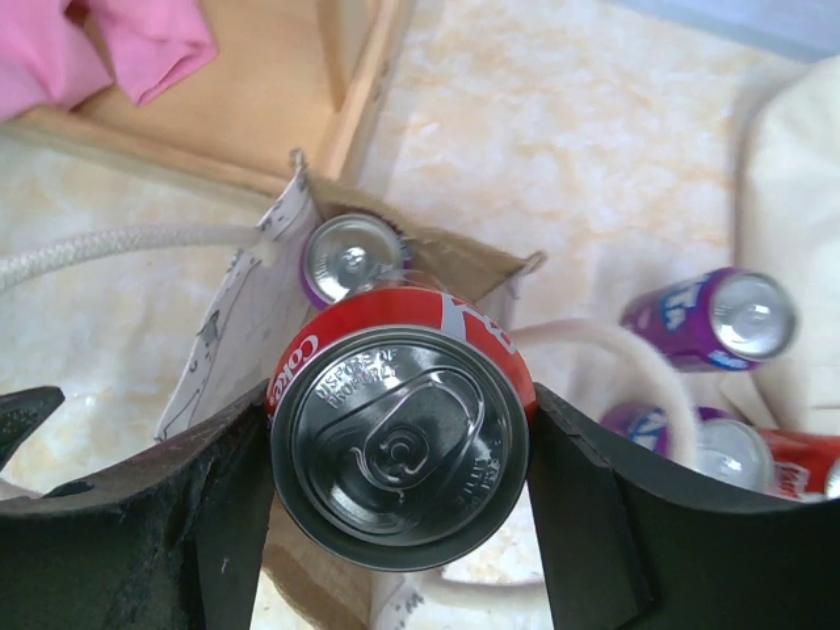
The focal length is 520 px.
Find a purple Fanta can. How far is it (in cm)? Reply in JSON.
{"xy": [727, 318], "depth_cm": 30.0}
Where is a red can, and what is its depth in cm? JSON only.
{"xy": [806, 458], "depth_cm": 30.6}
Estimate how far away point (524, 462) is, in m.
0.110
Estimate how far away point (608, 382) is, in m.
0.406
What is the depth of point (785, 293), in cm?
30.3
